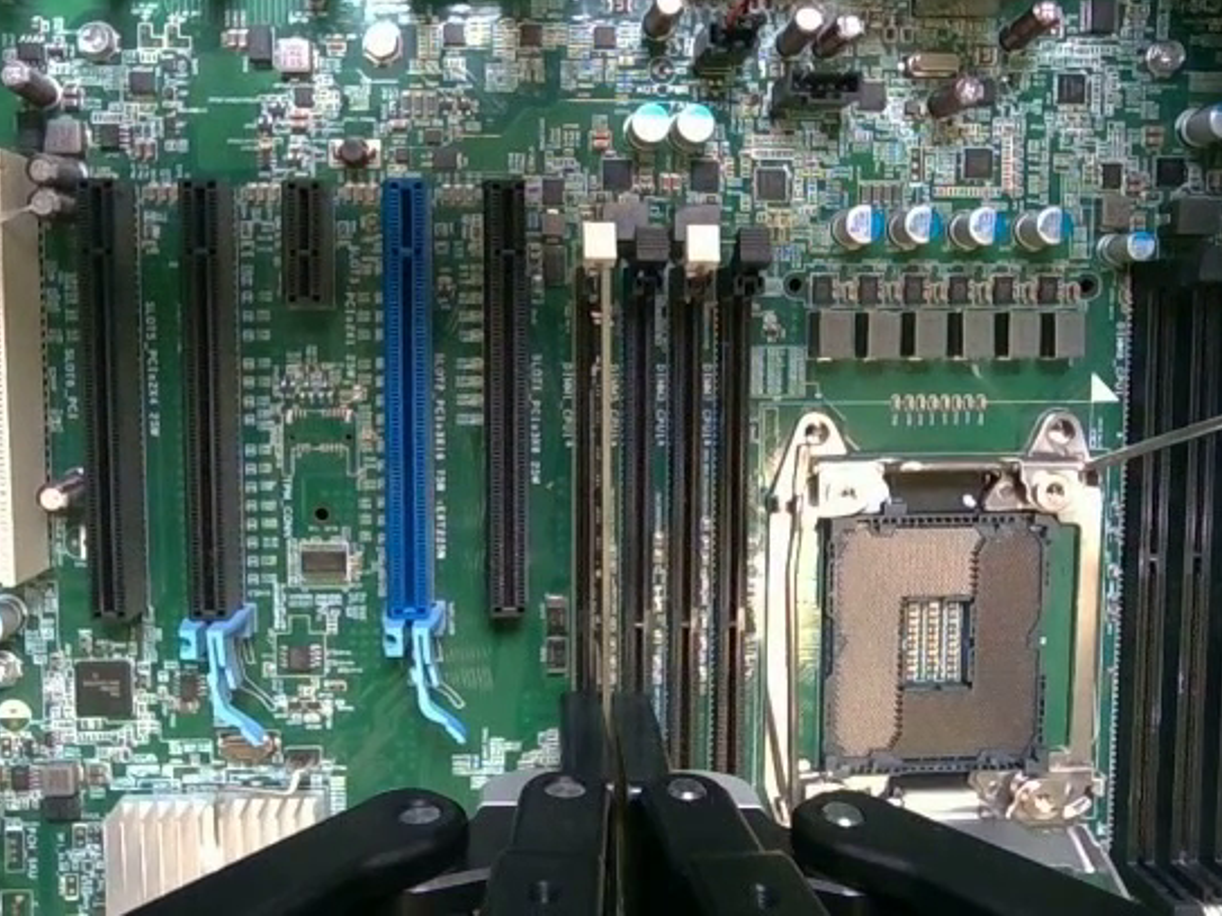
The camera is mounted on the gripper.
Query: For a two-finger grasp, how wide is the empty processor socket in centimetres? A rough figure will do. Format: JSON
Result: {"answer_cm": 5}
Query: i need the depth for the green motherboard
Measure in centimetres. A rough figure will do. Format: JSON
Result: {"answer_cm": 19}
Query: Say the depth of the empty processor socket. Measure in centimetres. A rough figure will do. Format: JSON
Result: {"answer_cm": 20}
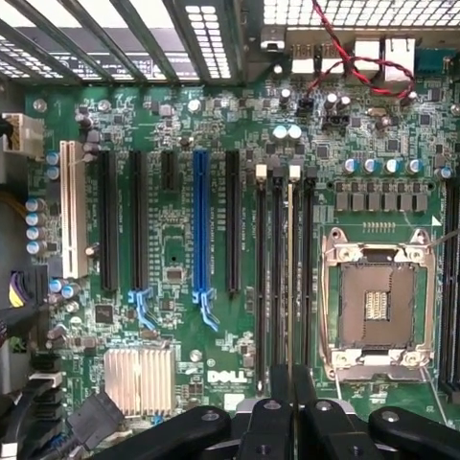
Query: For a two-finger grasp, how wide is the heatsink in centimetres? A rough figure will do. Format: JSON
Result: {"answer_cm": 5}
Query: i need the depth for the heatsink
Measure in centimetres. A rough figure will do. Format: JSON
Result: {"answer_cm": 25}
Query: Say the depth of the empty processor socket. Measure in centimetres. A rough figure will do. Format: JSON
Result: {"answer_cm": 26}
